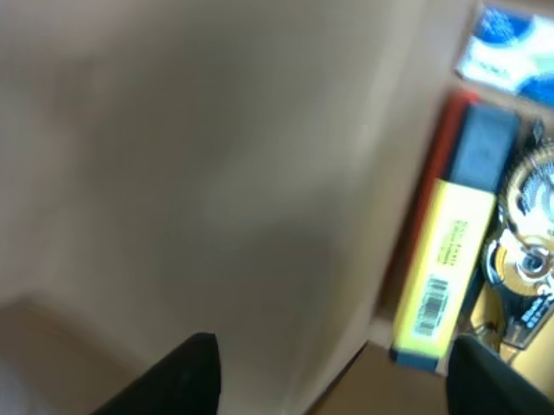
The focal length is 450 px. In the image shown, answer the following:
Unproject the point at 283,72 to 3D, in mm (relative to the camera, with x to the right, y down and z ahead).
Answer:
(2, -42, 141)

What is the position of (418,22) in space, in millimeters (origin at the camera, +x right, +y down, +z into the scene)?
(43, -56, 131)

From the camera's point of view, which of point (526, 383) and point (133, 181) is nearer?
point (526, 383)

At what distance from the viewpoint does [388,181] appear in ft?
0.52

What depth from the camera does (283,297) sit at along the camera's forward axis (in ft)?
0.49

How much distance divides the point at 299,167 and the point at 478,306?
11.1 centimetres

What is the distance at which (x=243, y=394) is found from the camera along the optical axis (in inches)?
6.35

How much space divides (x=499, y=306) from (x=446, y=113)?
0.09 meters

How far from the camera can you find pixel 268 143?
5.76 inches

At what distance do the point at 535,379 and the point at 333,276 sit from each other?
12.1cm

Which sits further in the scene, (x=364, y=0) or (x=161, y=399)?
(x=364, y=0)

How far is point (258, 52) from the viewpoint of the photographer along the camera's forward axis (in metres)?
0.14

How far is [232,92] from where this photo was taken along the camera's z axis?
0.15 meters

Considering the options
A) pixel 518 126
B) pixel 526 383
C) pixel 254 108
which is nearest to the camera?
pixel 526 383

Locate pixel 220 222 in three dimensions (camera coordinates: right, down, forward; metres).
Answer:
(-0.019, 0.005, 0.160)

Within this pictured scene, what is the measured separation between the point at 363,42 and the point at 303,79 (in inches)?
0.85

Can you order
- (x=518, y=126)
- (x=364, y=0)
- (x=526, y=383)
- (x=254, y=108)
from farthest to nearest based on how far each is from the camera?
1. (x=518, y=126)
2. (x=254, y=108)
3. (x=364, y=0)
4. (x=526, y=383)

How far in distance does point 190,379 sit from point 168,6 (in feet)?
0.44

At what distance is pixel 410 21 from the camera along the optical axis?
126 mm

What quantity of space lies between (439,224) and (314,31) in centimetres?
9.3

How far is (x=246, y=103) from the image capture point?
0.491 feet

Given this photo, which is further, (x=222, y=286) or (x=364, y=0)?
(x=222, y=286)

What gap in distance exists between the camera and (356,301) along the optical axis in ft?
0.58
